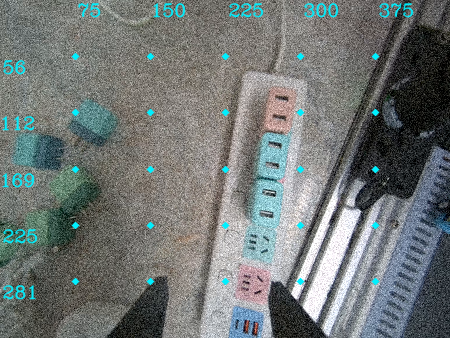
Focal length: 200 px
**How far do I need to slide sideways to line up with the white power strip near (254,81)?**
Approximately 4.6 cm right.

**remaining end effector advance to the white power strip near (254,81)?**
Approx. 19.5 cm.

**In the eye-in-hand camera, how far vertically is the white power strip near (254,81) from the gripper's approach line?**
I'd say 7.4 cm up.

